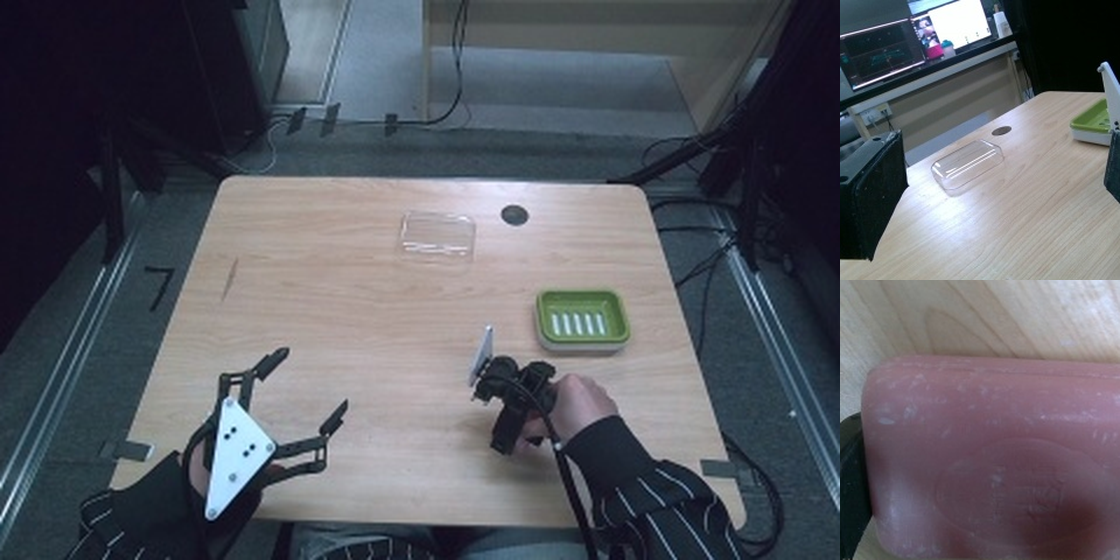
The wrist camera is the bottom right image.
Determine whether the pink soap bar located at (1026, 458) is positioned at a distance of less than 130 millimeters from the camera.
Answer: Yes.
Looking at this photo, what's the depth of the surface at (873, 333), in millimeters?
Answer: 88 millimeters.
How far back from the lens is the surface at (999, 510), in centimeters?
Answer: 7.2 centimeters.
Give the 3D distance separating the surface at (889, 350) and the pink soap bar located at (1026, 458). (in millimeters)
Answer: 52 millimeters.
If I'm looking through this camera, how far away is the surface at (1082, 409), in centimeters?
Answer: 6.0 centimeters.
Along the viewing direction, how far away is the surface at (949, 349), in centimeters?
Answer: 8.9 centimeters.
